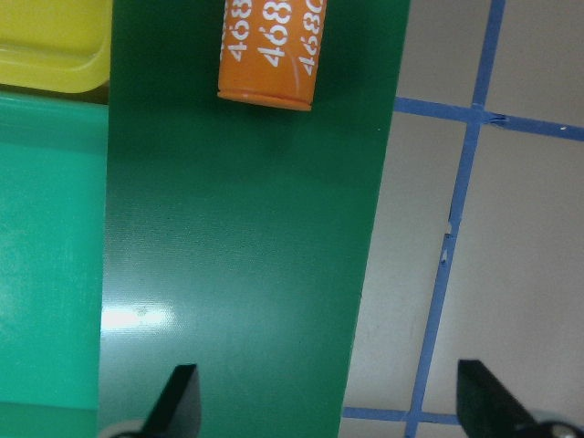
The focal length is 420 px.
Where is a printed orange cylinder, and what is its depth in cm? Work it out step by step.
Location: (270, 38)
Edges: (221, 46), (318, 55)
Apparent size = √((318 − 221)² + (55 − 46)²) = 97 px
True size ≈ 4.4 cm
Distance from the camera = focal length × true size ÷ apparent size = 420 × 4.4 ÷ 97 = 19.1 cm
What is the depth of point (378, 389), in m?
0.35
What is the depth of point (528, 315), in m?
0.34
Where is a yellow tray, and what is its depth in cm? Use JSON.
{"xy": [56, 41], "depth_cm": 27.5}
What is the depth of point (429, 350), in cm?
34.3
